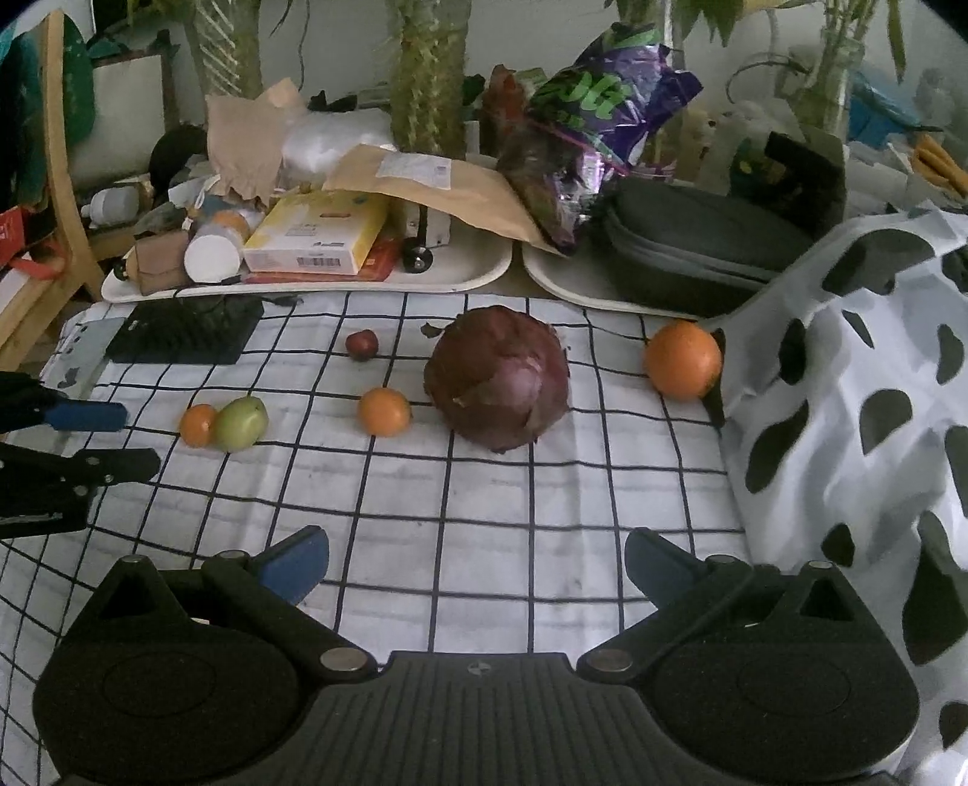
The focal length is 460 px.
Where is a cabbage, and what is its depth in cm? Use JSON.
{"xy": [497, 378], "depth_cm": 21.2}
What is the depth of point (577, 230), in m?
0.339
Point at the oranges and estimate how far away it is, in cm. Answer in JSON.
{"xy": [196, 425], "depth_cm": 24.2}
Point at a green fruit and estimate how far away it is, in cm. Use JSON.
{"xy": [241, 423], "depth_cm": 24.0}
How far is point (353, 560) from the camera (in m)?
0.217
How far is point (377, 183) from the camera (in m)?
0.287
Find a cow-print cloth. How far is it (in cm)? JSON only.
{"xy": [859, 387], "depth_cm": 19.7}
